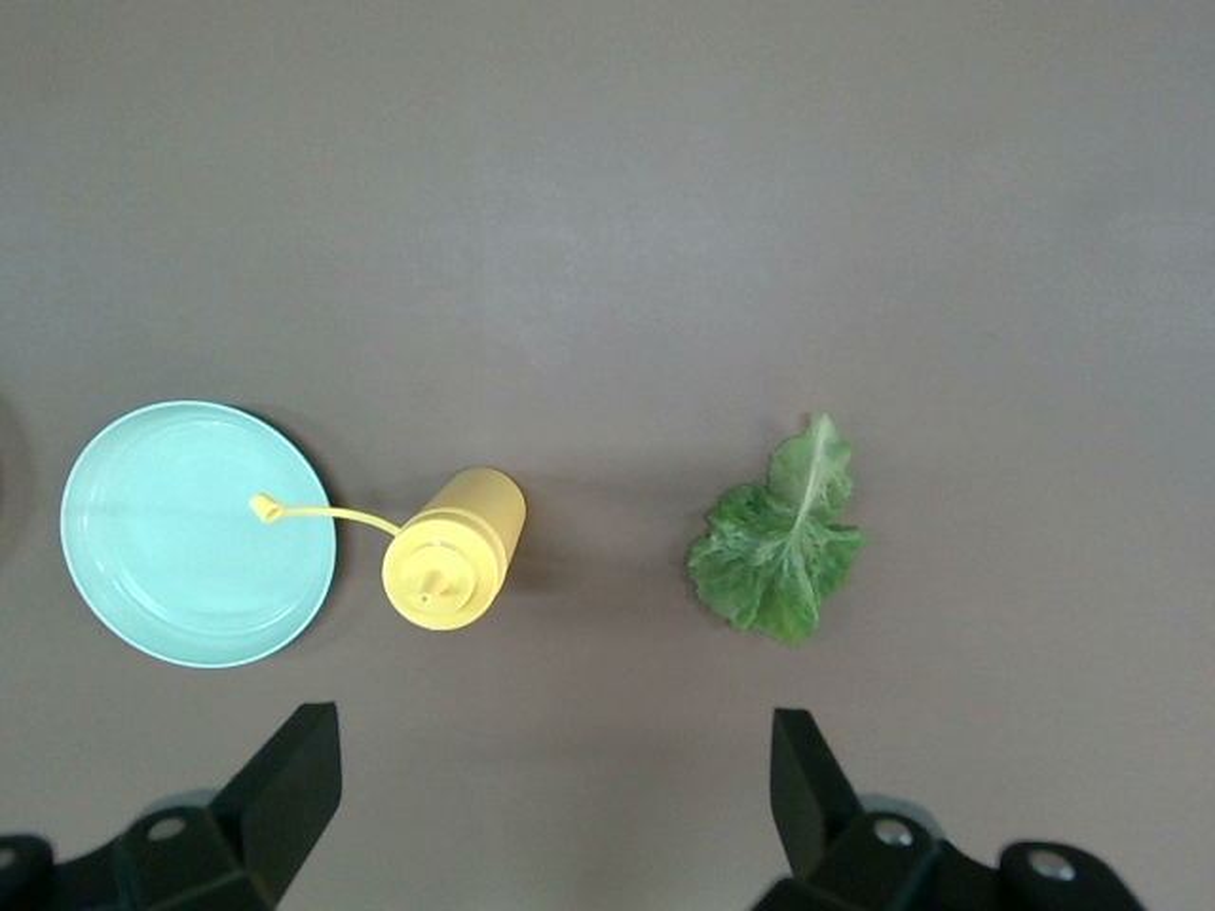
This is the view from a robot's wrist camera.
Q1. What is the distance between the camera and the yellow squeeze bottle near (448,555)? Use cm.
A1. Depth: 38.2 cm.

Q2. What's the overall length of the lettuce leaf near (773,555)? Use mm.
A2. Somewhere around 159 mm.

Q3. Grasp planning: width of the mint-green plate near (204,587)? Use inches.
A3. Approximately 7.7 in.

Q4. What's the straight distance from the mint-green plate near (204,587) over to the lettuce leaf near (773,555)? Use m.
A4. approx 0.426 m

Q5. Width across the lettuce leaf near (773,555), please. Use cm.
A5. Somewhere near 10.5 cm.

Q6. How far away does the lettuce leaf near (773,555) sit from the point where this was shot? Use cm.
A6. Looks like 53.3 cm.

